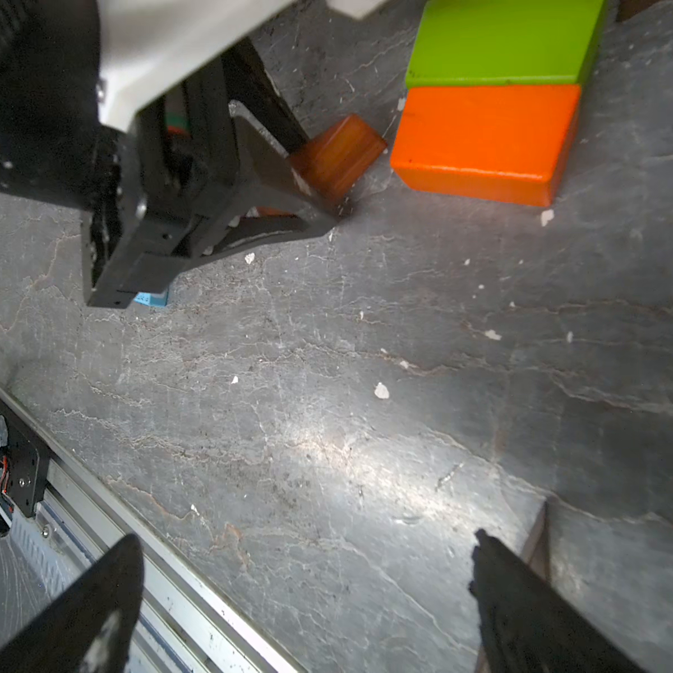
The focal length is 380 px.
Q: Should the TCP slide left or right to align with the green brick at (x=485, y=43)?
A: right
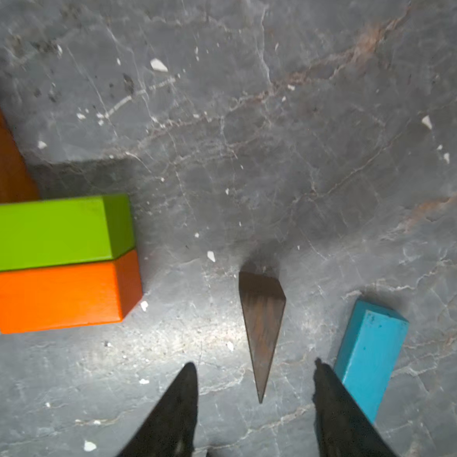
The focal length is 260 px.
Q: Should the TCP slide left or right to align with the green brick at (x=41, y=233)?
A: left
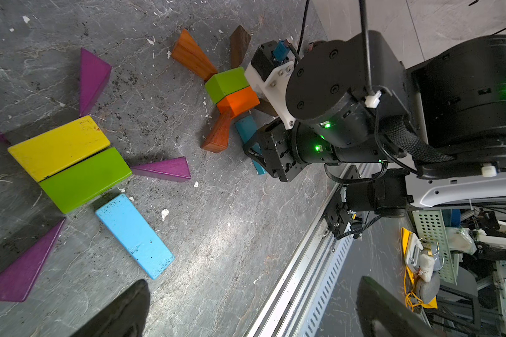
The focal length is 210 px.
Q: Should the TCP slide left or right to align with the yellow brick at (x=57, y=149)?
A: left
